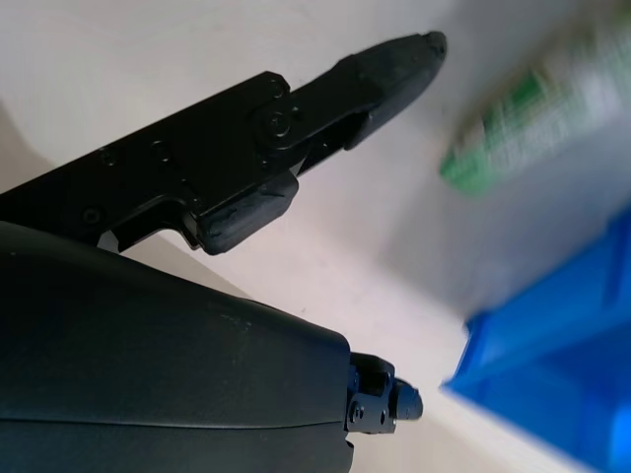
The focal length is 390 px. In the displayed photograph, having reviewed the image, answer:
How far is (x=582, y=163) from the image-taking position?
21.0 centimetres

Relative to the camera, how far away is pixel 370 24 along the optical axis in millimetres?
201

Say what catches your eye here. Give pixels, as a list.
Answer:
- green box (528, 119)

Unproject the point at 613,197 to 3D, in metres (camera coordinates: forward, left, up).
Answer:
(0.217, -0.164, 0.023)

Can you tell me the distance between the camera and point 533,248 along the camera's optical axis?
0.874 ft

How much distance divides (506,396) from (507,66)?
26.8 centimetres

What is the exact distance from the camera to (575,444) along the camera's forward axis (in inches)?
12.47

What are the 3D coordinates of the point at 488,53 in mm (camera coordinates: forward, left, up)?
(192, -82, 92)

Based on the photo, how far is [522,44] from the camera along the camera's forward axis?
0.183 meters

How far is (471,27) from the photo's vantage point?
0.185 metres

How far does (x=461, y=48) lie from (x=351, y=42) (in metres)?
0.060

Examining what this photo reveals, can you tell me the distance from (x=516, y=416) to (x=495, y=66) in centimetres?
27.7

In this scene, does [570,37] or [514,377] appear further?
[514,377]

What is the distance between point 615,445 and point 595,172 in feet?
0.829

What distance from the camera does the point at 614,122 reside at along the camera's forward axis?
0.620ft

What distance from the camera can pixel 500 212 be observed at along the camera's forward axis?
0.841ft

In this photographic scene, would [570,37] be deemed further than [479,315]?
No
